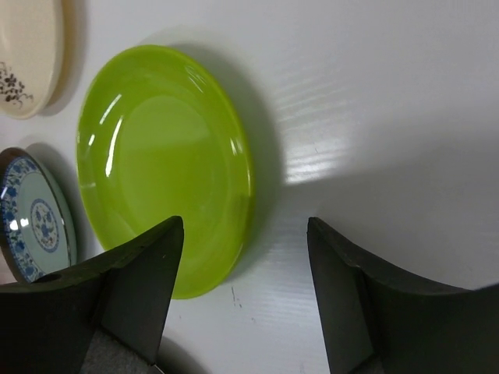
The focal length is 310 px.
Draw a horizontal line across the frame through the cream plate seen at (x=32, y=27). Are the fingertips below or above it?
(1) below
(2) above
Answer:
(1)
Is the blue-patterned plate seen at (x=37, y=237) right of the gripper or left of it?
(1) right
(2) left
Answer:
(2)
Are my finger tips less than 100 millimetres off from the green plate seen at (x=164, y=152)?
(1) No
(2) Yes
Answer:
(2)
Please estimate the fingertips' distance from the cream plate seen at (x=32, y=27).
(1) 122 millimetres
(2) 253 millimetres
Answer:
(2)
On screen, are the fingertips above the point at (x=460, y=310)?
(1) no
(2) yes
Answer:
(2)
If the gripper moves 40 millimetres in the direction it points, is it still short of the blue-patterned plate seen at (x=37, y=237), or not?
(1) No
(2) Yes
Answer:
(2)
